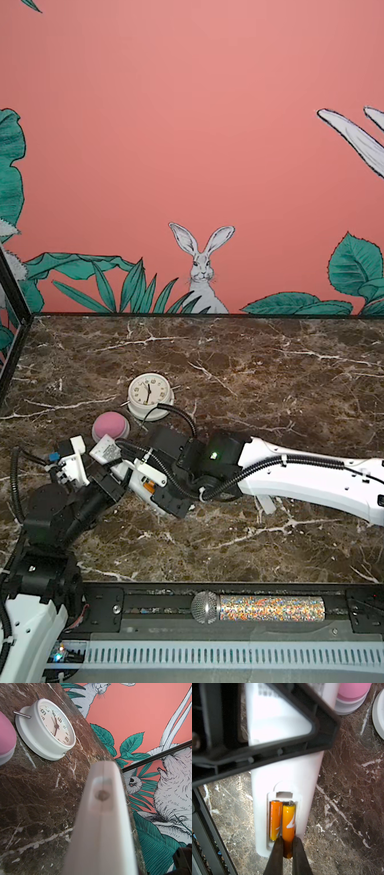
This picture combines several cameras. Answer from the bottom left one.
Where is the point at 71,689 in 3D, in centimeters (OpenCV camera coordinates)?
(-10.5, -36.8, 47.4)

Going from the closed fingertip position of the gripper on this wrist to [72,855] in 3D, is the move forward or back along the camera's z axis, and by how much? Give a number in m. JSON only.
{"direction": "back", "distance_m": 0.036}

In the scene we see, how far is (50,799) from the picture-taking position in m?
0.226

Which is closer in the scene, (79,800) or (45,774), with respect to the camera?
(45,774)

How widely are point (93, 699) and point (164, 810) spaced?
0.797 meters

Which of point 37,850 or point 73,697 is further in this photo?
point 73,697

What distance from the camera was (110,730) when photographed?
671 mm

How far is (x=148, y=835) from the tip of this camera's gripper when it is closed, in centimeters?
81.1

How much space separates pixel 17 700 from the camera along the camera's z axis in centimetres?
23.3

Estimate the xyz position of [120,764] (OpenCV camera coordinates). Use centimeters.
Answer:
(22.2, -12.8, 95.8)

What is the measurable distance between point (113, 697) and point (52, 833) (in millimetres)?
588

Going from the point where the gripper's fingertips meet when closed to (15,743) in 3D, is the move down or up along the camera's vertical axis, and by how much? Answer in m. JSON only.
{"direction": "up", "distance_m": 0.096}

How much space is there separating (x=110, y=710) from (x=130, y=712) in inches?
4.68

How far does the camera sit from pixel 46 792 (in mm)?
224

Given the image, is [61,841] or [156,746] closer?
[61,841]

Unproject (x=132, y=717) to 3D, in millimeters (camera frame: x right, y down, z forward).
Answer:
(216, -340, 610)

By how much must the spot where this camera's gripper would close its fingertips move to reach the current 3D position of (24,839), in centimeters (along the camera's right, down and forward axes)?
(-11.0, 3.3, 7.3)

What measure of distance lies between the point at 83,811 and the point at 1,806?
14.5 centimetres

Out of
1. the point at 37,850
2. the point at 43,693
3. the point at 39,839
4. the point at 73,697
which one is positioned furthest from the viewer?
the point at 73,697

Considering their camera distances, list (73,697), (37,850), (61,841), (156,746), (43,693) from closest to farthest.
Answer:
(37,850), (61,841), (43,693), (73,697), (156,746)

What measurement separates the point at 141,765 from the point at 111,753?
33.2 centimetres

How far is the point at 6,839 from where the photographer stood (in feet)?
0.499

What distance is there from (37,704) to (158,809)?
868mm

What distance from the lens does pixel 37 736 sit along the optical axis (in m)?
0.206

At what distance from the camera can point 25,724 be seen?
20.4 centimetres

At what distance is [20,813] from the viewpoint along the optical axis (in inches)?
6.85

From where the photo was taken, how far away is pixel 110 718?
0.608 meters
